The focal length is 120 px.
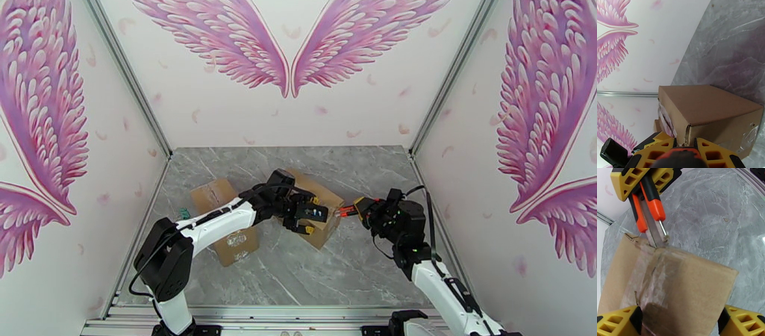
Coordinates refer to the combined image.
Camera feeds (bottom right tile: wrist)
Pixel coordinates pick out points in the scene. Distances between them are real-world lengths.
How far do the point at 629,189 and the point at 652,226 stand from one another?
0.05 meters

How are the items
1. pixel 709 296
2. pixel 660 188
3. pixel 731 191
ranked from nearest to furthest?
pixel 709 296 → pixel 660 188 → pixel 731 191

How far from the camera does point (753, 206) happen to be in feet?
0.76

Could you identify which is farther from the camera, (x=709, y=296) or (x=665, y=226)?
(x=665, y=226)

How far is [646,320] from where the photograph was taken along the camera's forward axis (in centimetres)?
8.5

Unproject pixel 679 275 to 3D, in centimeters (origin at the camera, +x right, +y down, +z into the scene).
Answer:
(-0.1, 1.7, 8.4)

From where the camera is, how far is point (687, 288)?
79mm

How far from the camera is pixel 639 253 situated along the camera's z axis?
0.359ft

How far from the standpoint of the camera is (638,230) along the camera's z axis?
1.302ft

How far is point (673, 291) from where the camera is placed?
83 millimetres

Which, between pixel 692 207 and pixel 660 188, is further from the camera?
pixel 692 207

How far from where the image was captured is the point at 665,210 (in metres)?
0.36

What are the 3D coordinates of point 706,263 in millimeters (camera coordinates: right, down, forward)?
(17, 8, 78)

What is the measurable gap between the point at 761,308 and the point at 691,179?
0.45 metres

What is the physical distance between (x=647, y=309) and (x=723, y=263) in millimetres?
184

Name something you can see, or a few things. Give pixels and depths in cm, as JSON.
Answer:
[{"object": "box", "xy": [688, 289], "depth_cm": 7.8}, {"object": "cutter", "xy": [651, 209], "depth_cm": 9.7}]

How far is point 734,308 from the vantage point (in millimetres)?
77

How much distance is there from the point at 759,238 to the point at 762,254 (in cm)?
3.6
